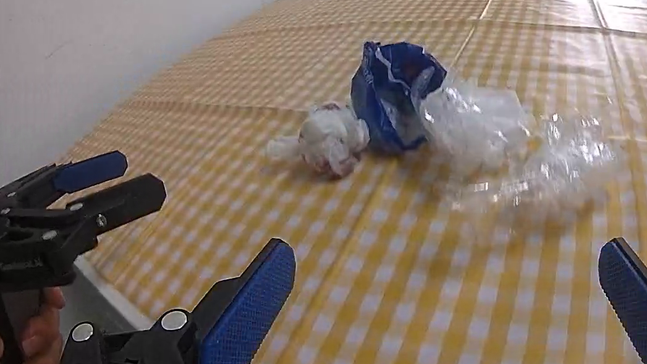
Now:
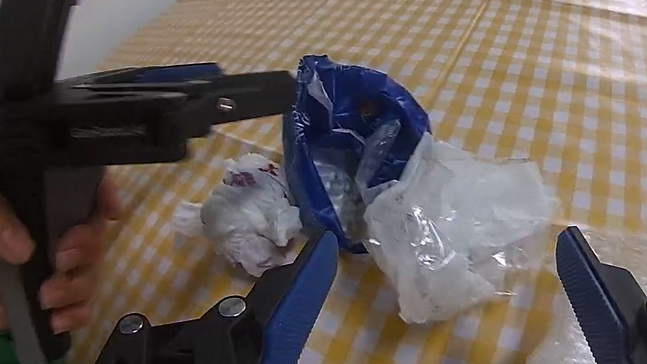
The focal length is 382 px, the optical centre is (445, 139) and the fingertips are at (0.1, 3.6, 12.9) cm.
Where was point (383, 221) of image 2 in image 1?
[432, 107]
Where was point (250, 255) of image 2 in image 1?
[336, 154]
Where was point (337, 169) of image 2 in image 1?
[392, 106]
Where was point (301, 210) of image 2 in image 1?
[370, 129]
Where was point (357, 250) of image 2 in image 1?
[410, 147]
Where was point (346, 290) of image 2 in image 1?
[401, 175]
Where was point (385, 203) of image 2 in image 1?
[432, 97]
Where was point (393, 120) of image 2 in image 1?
[430, 68]
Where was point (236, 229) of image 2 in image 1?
[329, 133]
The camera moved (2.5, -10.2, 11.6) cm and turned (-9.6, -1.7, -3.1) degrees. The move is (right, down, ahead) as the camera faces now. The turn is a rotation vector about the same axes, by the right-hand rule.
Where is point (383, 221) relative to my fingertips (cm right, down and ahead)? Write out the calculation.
Match in image 1: (432, 107)
Lens distortion: small
Without the rotation = (432, 107) rotated by (9.6, 1.7, 3.1) degrees = (447, 41)
Shift in y = 41 - 221 = -180 px
Pixels from centre = 41 - 139 = -98 px
Depth = (focal length * move down - pixels from centre * move ahead) / shift = (382 * (-10.2) - (-98) * 11.6) / (-180) = (-3896.4 - (-1136.8)) / (-180) = -2759.6 / (-180) = 15.3 cm
Right of the camera ≈ -2.6 cm
Down from the camera ≈ 3.4 cm
Offset = (right, down, depth) - fingertips = (-2.6, 3.4, 15.3) - (0.1, 3.6, 12.9) = (-2.7, -0.2, 2.4) cm
If I closed now, would that point be between the fingertips? no
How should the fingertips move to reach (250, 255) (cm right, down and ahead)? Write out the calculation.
Match in image 1: (336, 154)
Lens distortion: too large to triangulate
Depth ≈ 17.1 cm
Right of the camera ≈ -10.0 cm
Down from the camera ≈ 6.0 cm
Offset = (right, down, depth) - fingertips = (-10.0, 6.0, 17.1) - (0.1, 3.6, 12.9) = (-10.1, 2.4, 4.2) cm
If I closed now, would that point be between the fingertips? no
